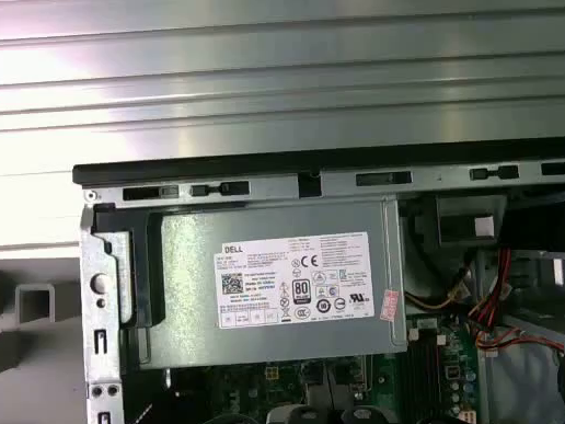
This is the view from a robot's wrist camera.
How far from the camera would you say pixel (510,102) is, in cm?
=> 37.4 cm.
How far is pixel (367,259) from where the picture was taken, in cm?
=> It's roughly 21.3 cm from the lens.
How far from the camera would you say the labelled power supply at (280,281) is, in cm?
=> Around 21.3 cm.
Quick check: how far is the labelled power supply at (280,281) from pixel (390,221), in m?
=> ~0.062 m
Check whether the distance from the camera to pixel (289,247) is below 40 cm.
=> yes
